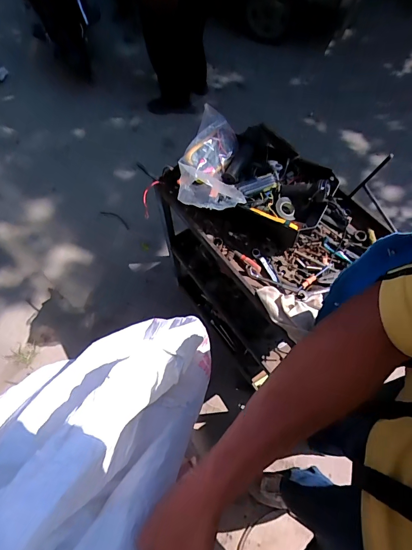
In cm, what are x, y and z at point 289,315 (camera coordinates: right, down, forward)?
(17.0, 8.3, 69.2)

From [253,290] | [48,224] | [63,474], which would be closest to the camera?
[63,474]

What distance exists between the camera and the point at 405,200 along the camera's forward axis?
1.73 meters

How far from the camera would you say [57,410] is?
469mm

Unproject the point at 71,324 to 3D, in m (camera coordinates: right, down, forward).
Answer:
(-0.586, 0.215, 1.480)

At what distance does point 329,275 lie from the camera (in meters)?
0.79

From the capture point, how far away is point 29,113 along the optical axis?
166.4 cm

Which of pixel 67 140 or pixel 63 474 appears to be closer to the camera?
pixel 63 474

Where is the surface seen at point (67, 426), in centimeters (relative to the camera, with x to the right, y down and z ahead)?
(-14.5, 15.8, 35.6)

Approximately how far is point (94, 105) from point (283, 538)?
1907 millimetres

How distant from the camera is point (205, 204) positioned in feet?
2.45

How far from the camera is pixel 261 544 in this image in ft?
3.64

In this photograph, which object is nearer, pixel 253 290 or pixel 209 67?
pixel 253 290

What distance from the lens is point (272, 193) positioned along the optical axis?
0.82 meters

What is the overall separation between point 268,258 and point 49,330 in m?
1.06

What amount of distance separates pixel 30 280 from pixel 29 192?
1.504ft

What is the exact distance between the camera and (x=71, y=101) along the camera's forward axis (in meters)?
1.60

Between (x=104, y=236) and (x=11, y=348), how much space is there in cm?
61.5

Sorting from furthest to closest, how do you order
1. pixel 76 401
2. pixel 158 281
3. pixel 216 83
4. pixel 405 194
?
pixel 216 83 → pixel 405 194 → pixel 158 281 → pixel 76 401

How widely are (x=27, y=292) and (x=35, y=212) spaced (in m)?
0.38

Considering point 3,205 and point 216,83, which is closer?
point 3,205

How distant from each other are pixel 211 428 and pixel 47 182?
1323 millimetres

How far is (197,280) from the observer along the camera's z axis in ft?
3.62
